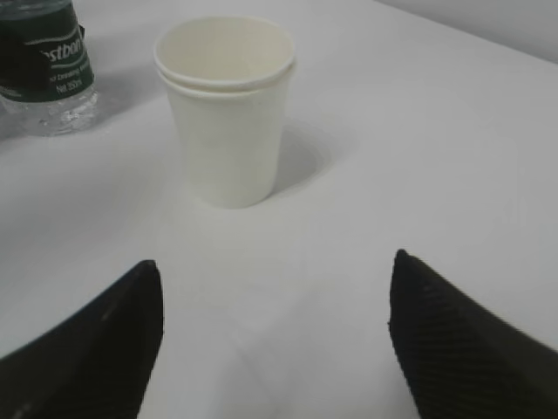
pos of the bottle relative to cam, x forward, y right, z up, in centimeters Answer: (26.6, -14.3, 8.1)
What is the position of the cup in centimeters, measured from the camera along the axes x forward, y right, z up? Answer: (20.0, -2.6, 3.8)
